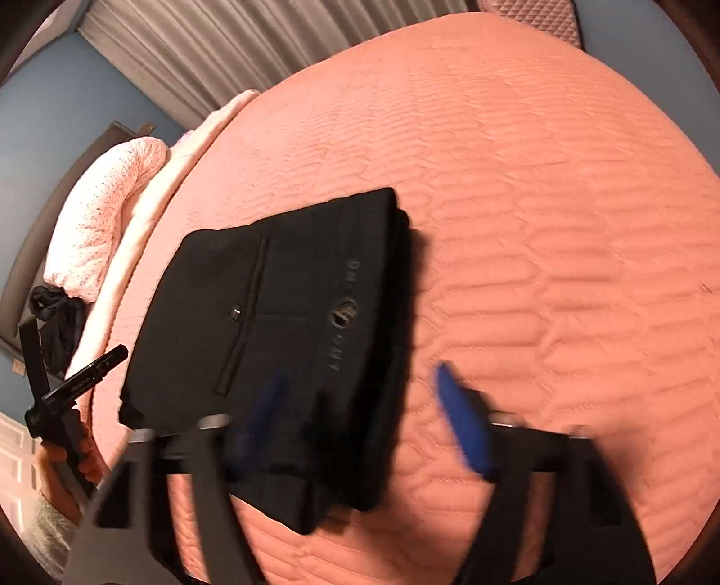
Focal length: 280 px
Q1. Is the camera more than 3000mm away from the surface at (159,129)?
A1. No

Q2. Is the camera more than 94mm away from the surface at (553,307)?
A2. Yes

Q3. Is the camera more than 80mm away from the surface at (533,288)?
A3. Yes

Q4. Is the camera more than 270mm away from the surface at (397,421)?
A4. No

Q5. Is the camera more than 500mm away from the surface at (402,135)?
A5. No

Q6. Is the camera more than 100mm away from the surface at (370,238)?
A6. Yes

